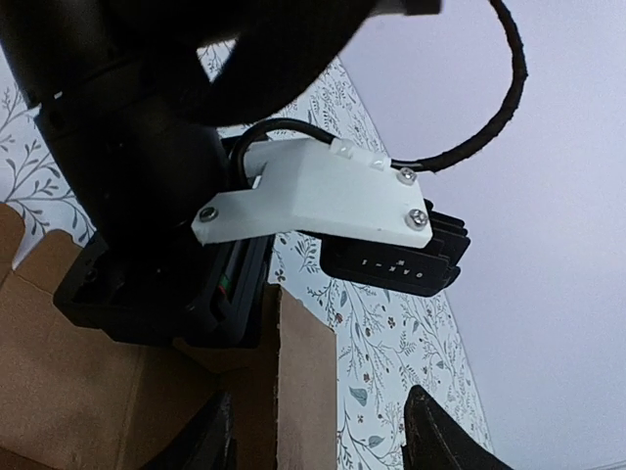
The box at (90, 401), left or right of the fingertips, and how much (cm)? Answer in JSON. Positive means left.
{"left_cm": 12.6}

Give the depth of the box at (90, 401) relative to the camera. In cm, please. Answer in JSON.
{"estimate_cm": 14.0}

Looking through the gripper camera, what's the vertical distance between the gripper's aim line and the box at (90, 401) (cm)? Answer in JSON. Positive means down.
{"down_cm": 5.7}

